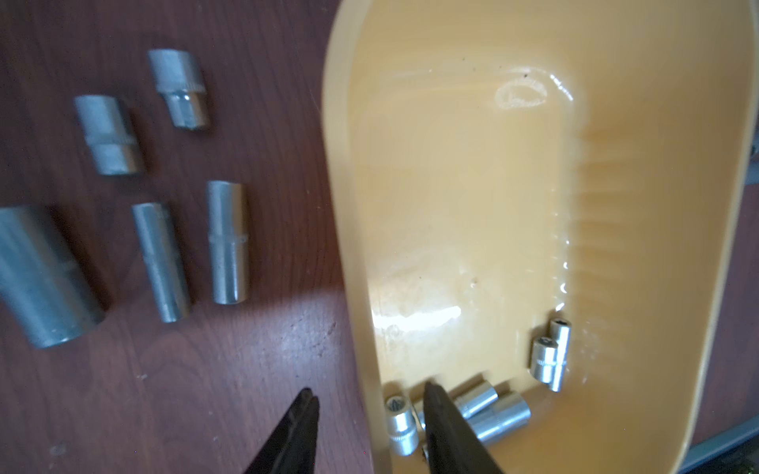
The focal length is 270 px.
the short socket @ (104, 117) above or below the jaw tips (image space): Above.
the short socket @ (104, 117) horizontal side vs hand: Left.
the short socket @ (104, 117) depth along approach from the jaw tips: 3.9 centimeters.
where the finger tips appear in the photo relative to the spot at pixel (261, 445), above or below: Above.
